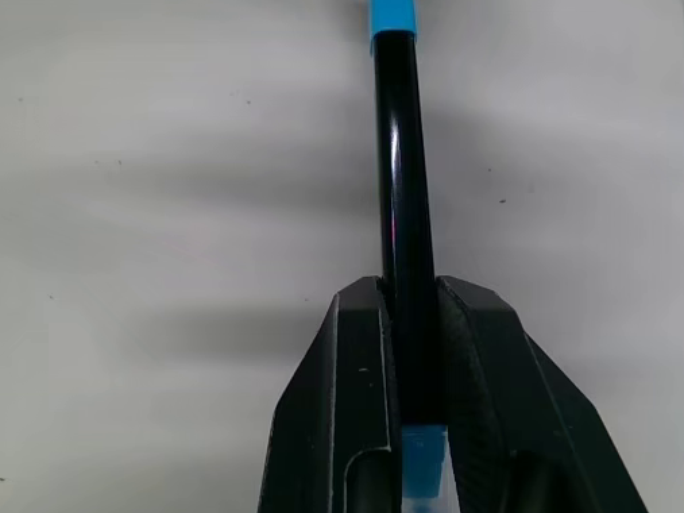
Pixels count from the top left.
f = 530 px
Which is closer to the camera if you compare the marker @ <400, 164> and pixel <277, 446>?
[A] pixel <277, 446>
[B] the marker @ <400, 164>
A
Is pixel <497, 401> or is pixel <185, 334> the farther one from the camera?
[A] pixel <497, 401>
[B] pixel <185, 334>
B
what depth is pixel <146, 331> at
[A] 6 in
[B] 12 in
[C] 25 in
A
